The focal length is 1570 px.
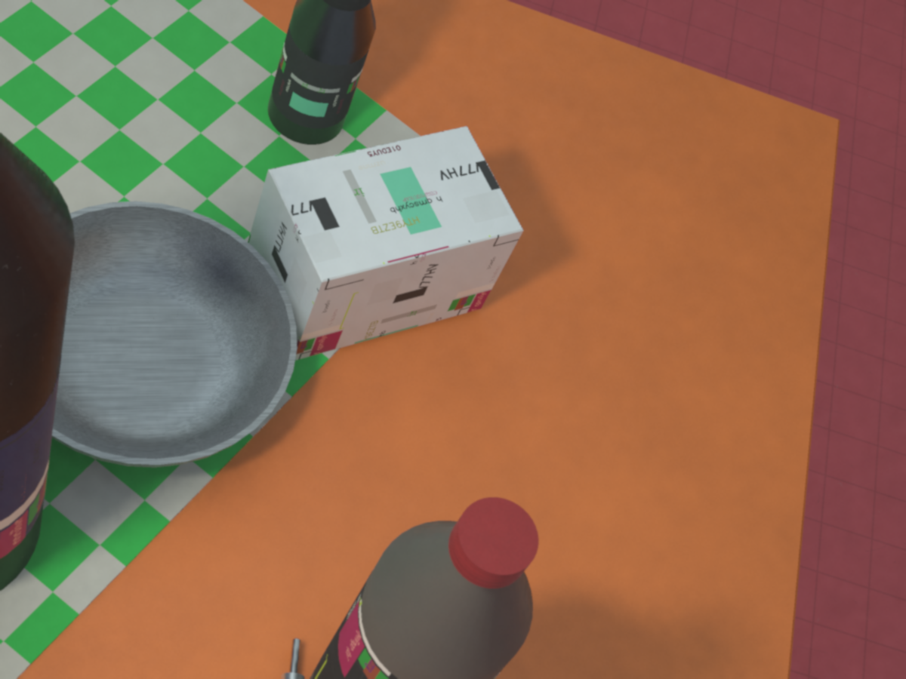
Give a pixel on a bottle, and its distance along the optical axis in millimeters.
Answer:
(442,600), 576 millimeters

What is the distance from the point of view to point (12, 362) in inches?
20.74

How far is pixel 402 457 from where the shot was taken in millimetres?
793

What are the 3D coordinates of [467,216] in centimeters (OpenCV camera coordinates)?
(0.7, -6.1, 78.1)

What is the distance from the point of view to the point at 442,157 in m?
0.796

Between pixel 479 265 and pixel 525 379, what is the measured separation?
0.245ft

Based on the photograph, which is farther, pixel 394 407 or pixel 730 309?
pixel 730 309

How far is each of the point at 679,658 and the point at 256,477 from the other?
8.93 inches

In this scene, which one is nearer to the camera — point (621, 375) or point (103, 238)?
point (103, 238)

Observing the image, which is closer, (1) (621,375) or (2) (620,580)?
(2) (620,580)

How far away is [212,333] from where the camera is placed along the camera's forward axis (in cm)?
79.3

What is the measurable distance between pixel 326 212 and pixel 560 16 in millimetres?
1220

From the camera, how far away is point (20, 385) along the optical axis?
1.790 feet

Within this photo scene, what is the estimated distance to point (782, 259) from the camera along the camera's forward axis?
92.9cm

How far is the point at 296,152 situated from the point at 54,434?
23.7cm

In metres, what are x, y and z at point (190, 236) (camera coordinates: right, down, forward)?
(-0.133, -0.052, 0.795)

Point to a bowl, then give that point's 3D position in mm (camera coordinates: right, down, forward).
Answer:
(167, 337), at (-142, -1, 786)

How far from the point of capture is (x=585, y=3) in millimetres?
1940

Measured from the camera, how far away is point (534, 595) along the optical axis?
2.540 ft
